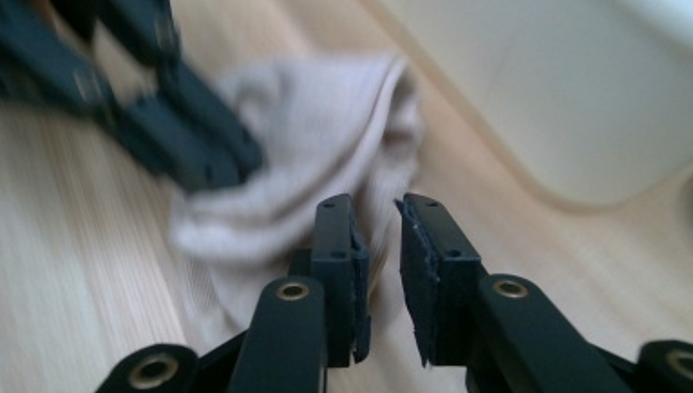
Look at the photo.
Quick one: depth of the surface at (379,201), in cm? Approx. 11.7 centimeters.
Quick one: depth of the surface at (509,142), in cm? Approx. 15.0 centimeters.
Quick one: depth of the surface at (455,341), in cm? Approx. 6.8 centimeters.
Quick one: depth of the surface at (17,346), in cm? Approx. 11.7 centimeters.
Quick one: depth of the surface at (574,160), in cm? Approx. 12.8 centimeters.
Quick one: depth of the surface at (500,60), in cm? Approx. 13.6 centimeters.
